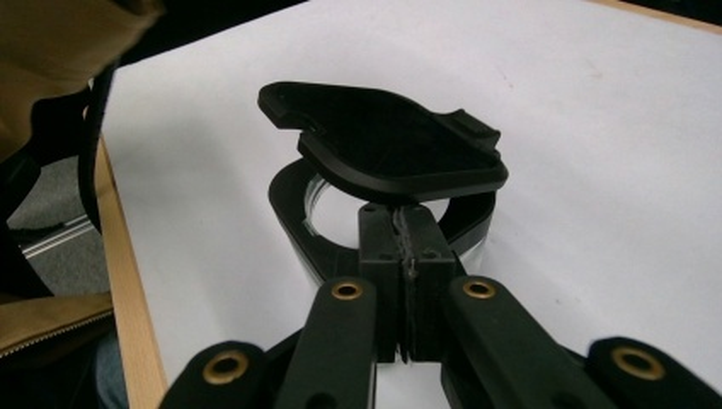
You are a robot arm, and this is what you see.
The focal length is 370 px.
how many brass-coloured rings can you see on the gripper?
four
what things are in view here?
black gripper, black object with a flat top piece and a round opening, white table with wooden edge, part of a person in a tan jacket
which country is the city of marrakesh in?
morocco
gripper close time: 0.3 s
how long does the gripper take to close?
it takes 0.3 s to close.
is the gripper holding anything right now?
no, its fingers look closed on nothing
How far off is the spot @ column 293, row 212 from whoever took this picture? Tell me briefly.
Looks like 5.7 in.
